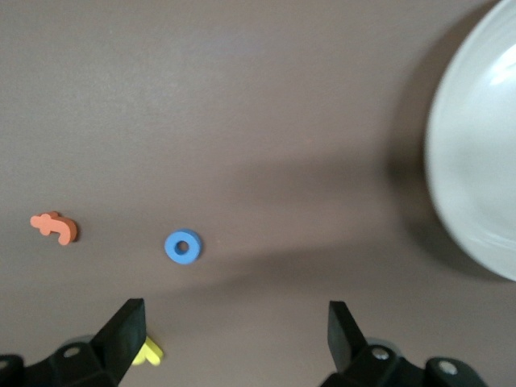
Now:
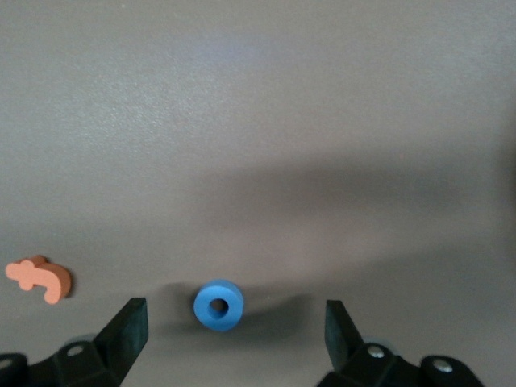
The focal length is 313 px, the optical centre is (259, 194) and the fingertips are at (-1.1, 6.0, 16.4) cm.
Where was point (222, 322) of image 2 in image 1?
[184, 257]
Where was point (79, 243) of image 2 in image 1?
[82, 202]
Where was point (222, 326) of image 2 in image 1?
[184, 260]
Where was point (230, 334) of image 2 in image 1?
[191, 268]
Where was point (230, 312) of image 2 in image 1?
[190, 251]
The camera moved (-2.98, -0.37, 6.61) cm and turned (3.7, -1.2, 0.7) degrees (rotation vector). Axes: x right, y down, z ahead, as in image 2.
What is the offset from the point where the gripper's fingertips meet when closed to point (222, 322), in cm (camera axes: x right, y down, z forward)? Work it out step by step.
Match in image 1: (184, 257)
Lens distortion: small
Without the rotation = (184, 257) rotated by (-3.7, 1.2, -0.7) degrees = (191, 279)
Disparity in y = 279 − 322 = -43 px
Pixels from centre = 279 − 194 = 85 px
Depth = (focal length × move down − pixels from centre × move ahead) / disparity = (313 × (-0.37) − 85 × 6.61) / (-43) = (-115.81 − 561.85) / (-43) = -677.66 / (-43) = 15.8 cm
Right of the camera = (x − centre x) × depth / focal length = (222 − 259) × 15.8 / 313 = -1.9 cm
Down from the camera = (y − centre y) × depth / focal length = (322 − 194) × 15.8 / 313 = 6.5 cm
From the fingertips = (right, down, depth) − fingertips = (-1.9, 6.5, 15.8) − (-1.1, 6.0, 16.4) = (-0.8, 0.5, -0.6) cm
Between the fingers? yes
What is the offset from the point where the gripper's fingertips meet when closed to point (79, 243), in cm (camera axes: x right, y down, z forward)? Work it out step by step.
Match in image 1: (82, 202)
Lens distortion: small
Without the rotation = (82, 202) rotated by (-3.7, 1.2, -0.7) degrees = (90, 224)
Disparity in y = 224 − 243 = -19 px
Pixels from centre = 224 − 194 = 30 px
Depth = (focal length × move down − pixels from centre × move ahead) / disparity = (313 × (-0.37) − 30 × 6.61) / (-19) = (-115.81 − 198.3) / (-19) = -314.11 / (-19) = 16.5 cm
Right of the camera = (x − centre x) × depth / focal length = (79 − 259) × 16.5 / 313 = -9.5 cm
Down from the camera = (y − centre y) × depth / focal length = (243 − 194) × 16.5 / 313 = 2.6 cm
From the fingertips = (right, down, depth) − fingertips = (-9.5, 2.6, 16.5) − (-1.1, 6.0, 16.4) = (-8.4, -3.4, 0.1) cm
Between the fingers? no
